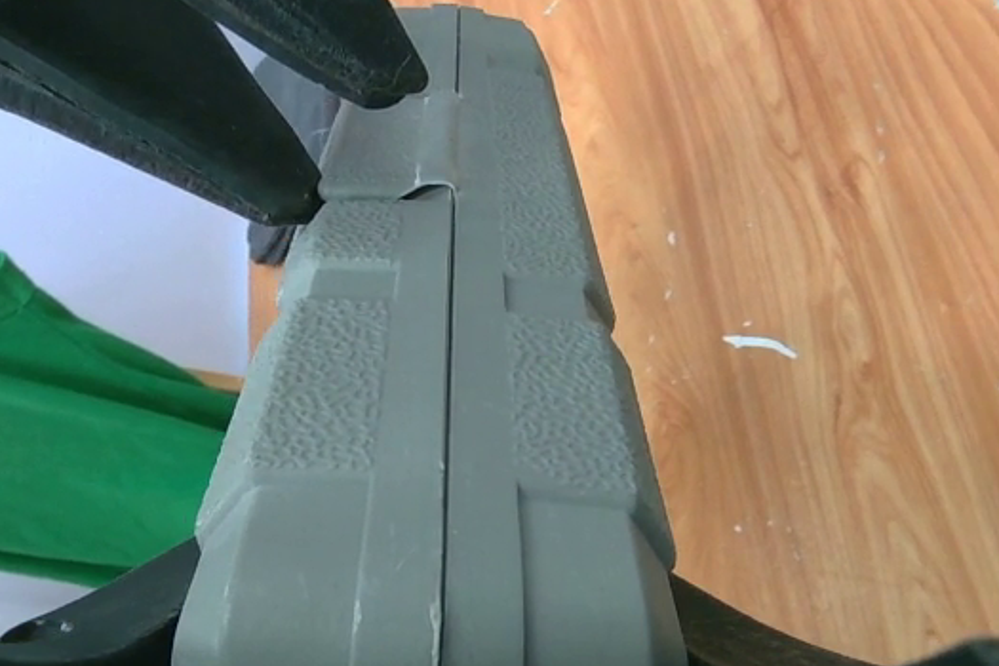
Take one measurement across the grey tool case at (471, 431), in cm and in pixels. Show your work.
Actual span ≈ 4.1 cm
Edge pixels: (229, 431), (644, 431)
Span in pixels = 644 − 229 = 415 px
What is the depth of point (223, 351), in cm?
85.9
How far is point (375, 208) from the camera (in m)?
0.102
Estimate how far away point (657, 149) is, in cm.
35.1
